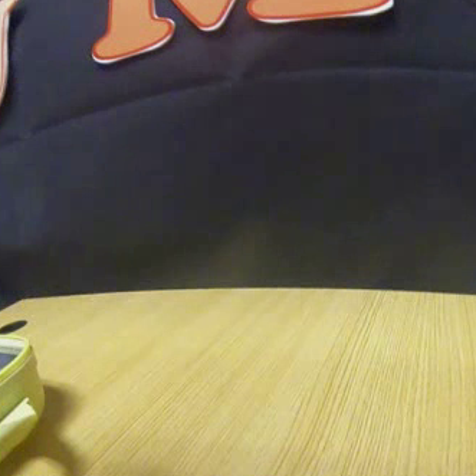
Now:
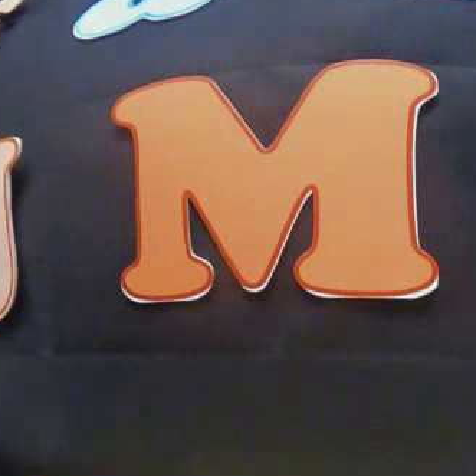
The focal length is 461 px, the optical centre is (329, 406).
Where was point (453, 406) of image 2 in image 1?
[432, 126]
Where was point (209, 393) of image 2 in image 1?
[171, 138]
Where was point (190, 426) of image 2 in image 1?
[154, 178]
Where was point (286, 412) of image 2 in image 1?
[248, 145]
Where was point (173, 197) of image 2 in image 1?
out of view
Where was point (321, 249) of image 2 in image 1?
out of view
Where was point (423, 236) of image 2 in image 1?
out of view
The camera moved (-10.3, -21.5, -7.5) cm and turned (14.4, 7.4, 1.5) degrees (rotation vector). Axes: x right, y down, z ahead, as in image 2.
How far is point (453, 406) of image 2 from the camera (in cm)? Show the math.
Same point in image 1: (432, 126)
Lens distortion: too large to triangulate
Depth by eye ≈ 52.7 cm
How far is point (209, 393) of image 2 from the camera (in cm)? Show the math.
Same point in image 1: (171, 138)
Lens distortion: too large to triangulate
Depth by eye ≈ 55.1 cm
